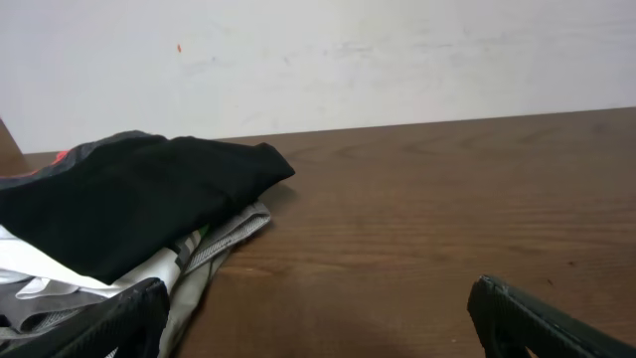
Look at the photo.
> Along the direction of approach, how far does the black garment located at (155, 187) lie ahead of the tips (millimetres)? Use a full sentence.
Along the gripper's pointing direction, the black garment located at (155, 187) lies ahead of the fingertips by 185 mm.
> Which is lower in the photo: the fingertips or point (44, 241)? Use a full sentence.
The fingertips are lower in the photo.
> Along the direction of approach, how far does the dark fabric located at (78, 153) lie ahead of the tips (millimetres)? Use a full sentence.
Along the gripper's pointing direction, the dark fabric located at (78, 153) lies ahead of the fingertips by 262 mm.
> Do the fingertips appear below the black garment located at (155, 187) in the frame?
Yes.
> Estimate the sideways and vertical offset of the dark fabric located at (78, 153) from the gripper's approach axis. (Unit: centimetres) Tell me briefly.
Move the gripper 27.1 cm left and 5.9 cm down.
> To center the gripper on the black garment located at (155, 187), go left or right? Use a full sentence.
From the hand's current position, the black garment located at (155, 187) is to the left.
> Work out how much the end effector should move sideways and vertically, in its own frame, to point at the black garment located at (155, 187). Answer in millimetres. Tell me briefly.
Shift 148 mm left and 62 mm down.
